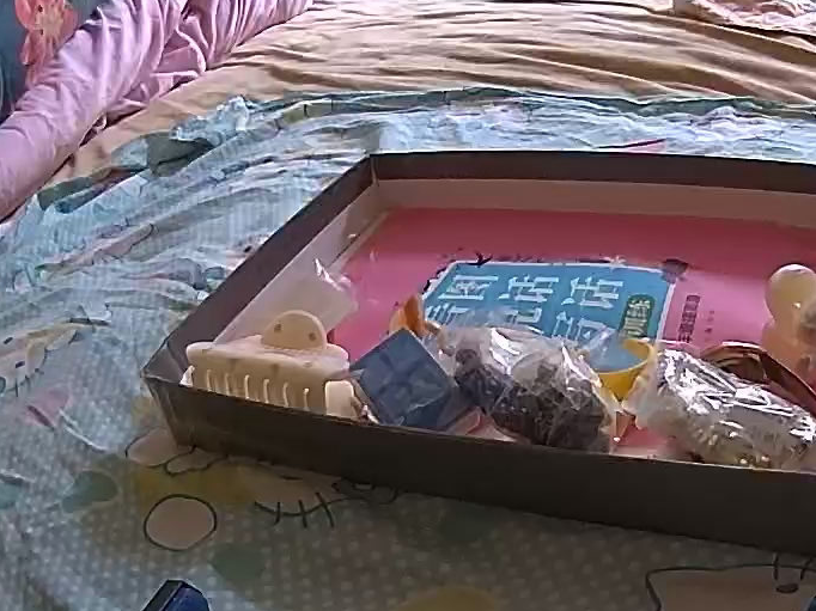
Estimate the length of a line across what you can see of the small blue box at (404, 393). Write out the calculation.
Real span ≈ 3.2 cm
Edge pixels: (371, 418), (442, 366)
Apparent span = √((442 − 371)² + (418 − 366)²) = 88 px
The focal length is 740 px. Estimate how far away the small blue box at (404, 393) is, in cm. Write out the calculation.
Depth = focal length × real span ÷ apparent span = 740 × 3.2 ÷ 88 = 26.9 cm
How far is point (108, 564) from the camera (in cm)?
25.8
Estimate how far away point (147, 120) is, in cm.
84.7
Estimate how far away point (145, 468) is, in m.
0.296
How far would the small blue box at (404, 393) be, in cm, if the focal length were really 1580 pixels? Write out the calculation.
Depth = focal length × real span ÷ apparent span = 1580 × 3.2 ÷ 88 = 57.5 cm
